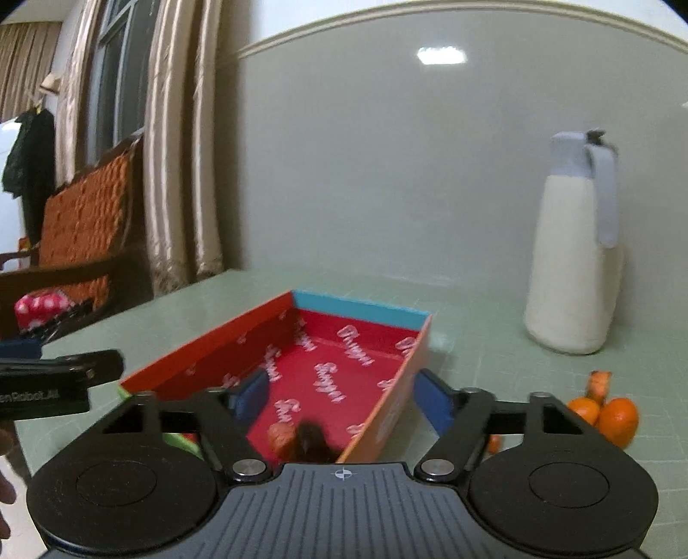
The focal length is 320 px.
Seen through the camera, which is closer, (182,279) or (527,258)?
(527,258)

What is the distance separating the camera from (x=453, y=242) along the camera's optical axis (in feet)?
1.66

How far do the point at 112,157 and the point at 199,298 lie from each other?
76.4 centimetres

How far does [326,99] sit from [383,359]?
49.4 centimetres

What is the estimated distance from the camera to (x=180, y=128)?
58.4 cm

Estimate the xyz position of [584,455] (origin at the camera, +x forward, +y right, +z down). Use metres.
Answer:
(0.050, 0.054, 0.035)

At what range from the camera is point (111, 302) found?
0.71 meters

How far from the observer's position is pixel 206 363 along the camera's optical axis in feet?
0.88

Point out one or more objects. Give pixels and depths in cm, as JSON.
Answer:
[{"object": "white jug", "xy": [574, 267], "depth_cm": 28.8}]

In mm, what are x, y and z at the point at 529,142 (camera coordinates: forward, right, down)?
(395, 294, -240)

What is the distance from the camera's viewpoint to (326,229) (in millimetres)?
616

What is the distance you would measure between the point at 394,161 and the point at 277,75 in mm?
342

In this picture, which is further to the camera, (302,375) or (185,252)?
(185,252)

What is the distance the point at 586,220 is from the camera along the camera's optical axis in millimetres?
264

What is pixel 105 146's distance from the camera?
1.31m

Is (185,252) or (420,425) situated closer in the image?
(420,425)

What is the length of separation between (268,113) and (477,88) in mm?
430

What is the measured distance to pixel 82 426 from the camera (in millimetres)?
205
